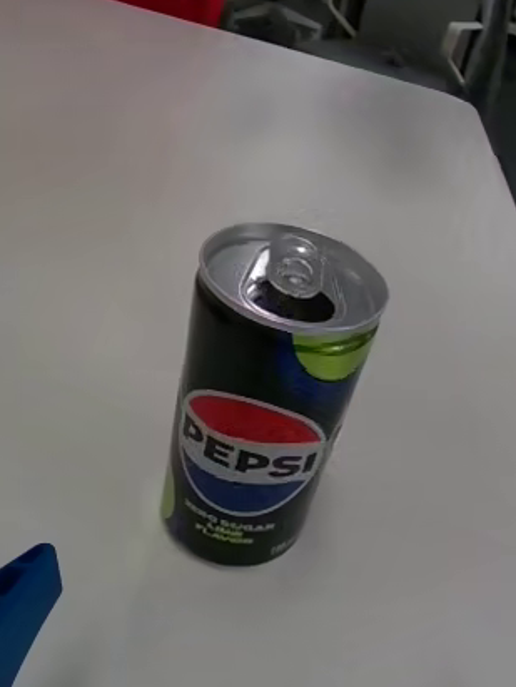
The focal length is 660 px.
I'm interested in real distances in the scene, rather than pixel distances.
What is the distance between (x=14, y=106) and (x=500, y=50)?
2260mm

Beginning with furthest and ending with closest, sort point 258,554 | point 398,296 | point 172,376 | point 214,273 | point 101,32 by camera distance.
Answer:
point 101,32 → point 398,296 → point 172,376 → point 258,554 → point 214,273

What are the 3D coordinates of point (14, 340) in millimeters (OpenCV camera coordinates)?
(-105, -1, 292)

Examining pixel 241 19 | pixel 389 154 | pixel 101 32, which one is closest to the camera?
pixel 389 154

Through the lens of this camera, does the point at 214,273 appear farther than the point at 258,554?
No

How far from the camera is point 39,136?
45.9 centimetres

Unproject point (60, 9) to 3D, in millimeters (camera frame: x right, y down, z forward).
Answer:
(-203, -346, 711)

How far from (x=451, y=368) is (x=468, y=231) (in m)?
0.179

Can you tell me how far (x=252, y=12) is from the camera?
3.657 metres

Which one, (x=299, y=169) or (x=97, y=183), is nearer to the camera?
(x=97, y=183)

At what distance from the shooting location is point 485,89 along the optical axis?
2357mm

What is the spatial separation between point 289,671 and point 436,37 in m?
2.468

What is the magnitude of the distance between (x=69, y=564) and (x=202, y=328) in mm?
95

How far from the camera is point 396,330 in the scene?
357 millimetres

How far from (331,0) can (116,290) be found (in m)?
2.529

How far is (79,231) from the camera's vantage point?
1.226ft

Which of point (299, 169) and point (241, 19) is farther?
point (241, 19)

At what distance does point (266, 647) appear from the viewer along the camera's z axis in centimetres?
20.0

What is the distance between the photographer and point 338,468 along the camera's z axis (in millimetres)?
266

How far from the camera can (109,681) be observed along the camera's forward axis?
184 millimetres

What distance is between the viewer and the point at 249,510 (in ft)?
0.659

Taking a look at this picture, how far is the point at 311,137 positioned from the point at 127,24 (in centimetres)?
29.0

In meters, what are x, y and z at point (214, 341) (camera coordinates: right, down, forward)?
(-0.011, 0.000, 0.171)
